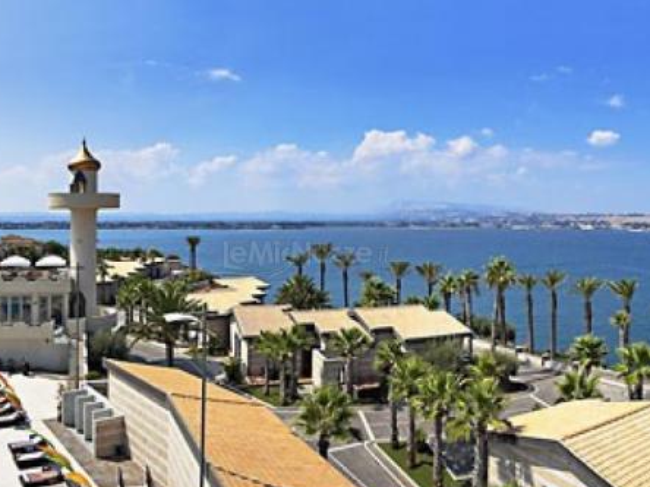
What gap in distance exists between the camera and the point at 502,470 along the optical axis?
2527 centimetres

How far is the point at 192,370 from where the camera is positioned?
49.3 meters

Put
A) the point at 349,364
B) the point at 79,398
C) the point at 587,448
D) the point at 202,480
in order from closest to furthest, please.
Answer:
the point at 202,480 < the point at 587,448 < the point at 79,398 < the point at 349,364

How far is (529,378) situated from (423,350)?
9.66m

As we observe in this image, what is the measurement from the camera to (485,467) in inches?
1025

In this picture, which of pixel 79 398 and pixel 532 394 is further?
pixel 532 394

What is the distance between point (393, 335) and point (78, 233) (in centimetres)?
2610

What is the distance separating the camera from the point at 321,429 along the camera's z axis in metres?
28.1

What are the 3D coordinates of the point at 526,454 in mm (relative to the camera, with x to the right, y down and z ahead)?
(7011, 7385, 23997)

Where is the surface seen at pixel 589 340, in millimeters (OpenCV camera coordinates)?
(15694, 5793, 41235)

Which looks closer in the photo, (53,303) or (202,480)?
(202,480)

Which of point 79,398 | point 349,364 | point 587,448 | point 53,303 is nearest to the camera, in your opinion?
point 587,448

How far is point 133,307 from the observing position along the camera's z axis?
207 feet

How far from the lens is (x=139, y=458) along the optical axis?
27.9 metres

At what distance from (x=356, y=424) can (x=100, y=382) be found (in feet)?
48.6

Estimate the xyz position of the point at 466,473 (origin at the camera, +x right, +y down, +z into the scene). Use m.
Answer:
(6.55, 10.72, 31.82)

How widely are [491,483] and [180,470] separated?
11723mm

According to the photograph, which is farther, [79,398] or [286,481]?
[79,398]

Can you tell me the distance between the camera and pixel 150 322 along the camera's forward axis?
161 ft

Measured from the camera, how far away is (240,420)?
2472 centimetres

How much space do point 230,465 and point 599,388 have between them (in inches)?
1420

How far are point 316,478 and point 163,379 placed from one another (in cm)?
1206

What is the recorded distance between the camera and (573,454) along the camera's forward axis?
851 inches
